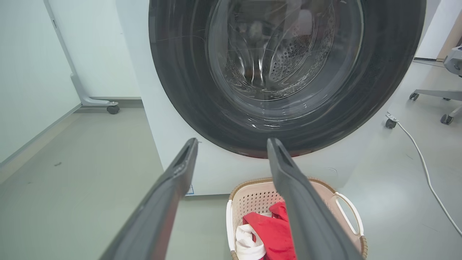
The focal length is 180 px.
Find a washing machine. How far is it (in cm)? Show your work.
Pixel: (258, 69)
Edge pixels: (142, 97), (390, 97)
Apparent span = 390 - 142 = 248 px
Actual span ≈ 54.0 cm
Distance from the camera = focal length * actual span / apparent span = 180 * 54.0 / 248 = 39.2 cm
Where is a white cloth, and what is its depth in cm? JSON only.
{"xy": [247, 248], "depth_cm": 41.2}
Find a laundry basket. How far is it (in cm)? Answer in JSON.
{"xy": [254, 195], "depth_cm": 50.0}
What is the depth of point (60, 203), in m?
0.568
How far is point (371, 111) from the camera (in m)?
0.392
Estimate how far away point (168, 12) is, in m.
0.262
